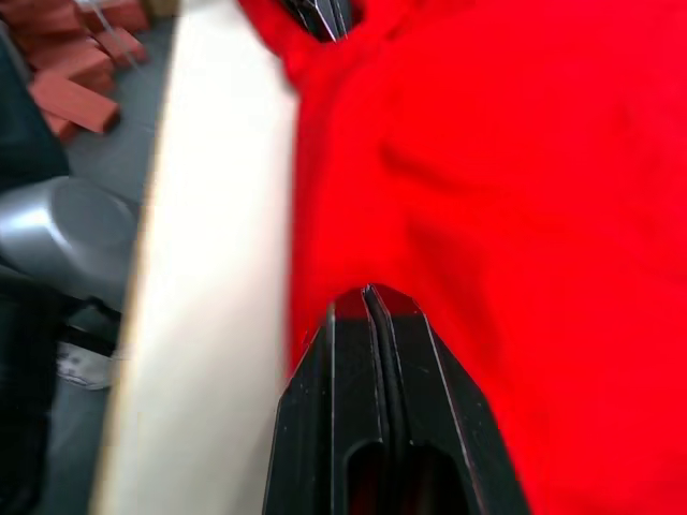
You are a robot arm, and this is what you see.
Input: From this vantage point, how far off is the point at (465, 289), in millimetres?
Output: Around 101 millimetres.
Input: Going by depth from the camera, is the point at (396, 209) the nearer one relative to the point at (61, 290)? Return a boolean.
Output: true
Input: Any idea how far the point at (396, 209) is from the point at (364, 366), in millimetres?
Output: Approximately 67 millimetres.
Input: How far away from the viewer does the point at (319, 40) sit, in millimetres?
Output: 185 millimetres from the camera.
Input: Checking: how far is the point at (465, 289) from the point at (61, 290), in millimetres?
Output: roughly 285 millimetres
